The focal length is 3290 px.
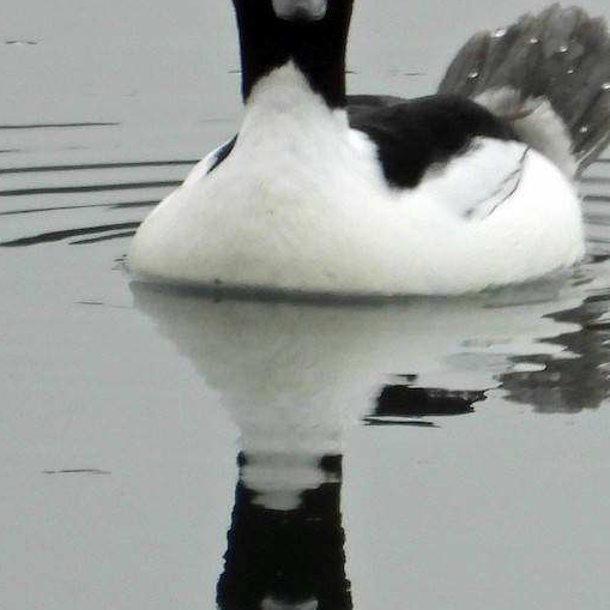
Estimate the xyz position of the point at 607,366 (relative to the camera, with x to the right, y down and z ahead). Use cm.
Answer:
(85, 17, 922)

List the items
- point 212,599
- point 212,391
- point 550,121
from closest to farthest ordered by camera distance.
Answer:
point 212,599 < point 212,391 < point 550,121

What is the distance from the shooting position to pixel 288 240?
10.1 m

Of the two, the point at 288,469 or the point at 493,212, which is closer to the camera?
the point at 288,469

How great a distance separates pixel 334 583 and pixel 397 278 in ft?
9.91

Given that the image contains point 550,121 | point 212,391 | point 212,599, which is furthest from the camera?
point 550,121

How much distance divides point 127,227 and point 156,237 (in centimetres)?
114

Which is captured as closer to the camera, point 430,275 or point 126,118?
point 430,275

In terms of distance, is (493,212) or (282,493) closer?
(282,493)

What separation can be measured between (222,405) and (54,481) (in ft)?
3.04

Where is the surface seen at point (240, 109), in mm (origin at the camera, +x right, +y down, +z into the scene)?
(-261, -788, 13263)

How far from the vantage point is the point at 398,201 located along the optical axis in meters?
10.3

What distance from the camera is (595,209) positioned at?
1207 cm

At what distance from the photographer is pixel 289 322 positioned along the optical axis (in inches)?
390

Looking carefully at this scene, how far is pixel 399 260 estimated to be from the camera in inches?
399

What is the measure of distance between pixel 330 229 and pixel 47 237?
5.19ft

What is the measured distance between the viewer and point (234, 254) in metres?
10.2

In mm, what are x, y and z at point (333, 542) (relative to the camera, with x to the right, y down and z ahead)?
(65, 537, 7467)

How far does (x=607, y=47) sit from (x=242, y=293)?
293 cm

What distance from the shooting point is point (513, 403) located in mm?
8821

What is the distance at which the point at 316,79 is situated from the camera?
10.3 m

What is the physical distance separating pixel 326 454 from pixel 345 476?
250mm

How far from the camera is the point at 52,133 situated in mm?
12909
